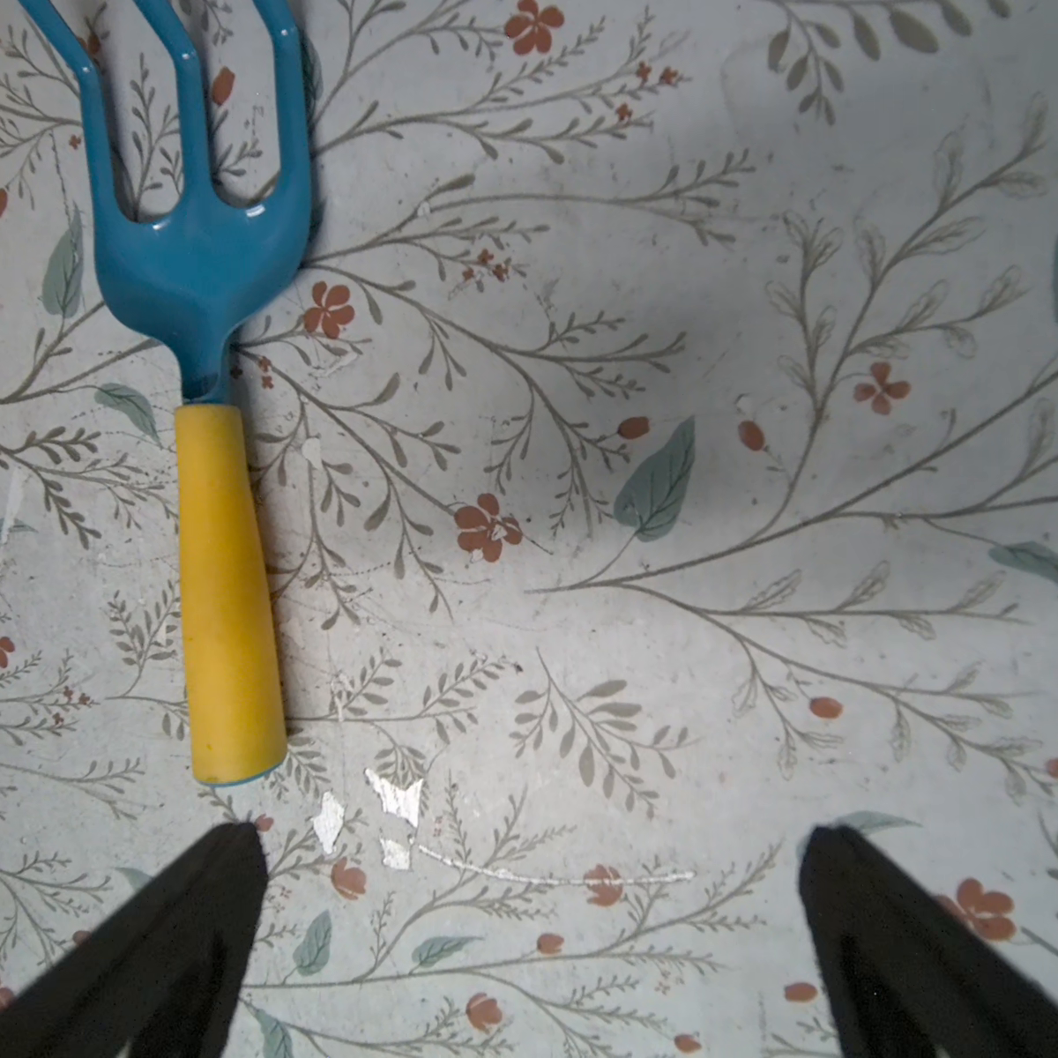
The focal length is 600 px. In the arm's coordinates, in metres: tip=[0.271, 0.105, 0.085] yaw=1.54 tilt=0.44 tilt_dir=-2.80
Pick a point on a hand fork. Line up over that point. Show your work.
Hand fork: at (190, 270)
Spot straight below the gripper: (592, 688)
Error right in the image ≈ -0.120 m
Error up in the image ≈ 0.115 m
Image right, in the arm's axes = (cos(yaw), sin(yaw)) = (cos(1.54), sin(1.54)) = (0.031, 1.000)
Image up, in the arm's axes = (-sin(yaw), cos(yaw)) = (-1.000, 0.031)
Move = error right × image right + error up × image up = -0.120 × (0.031, 1.000) + 0.115 × (-1.000, 0.031) = (-0.119, -0.116) m
New position = tip + move = (0.271, 0.105) + (-0.119, -0.116) = (0.152, -0.011) m
Distance to move = √((-0.119)² + (-0.116)²) = 0.166 m
Lined up before the move (within 0.02 m)? 0.166 ≥ 0.02, so no
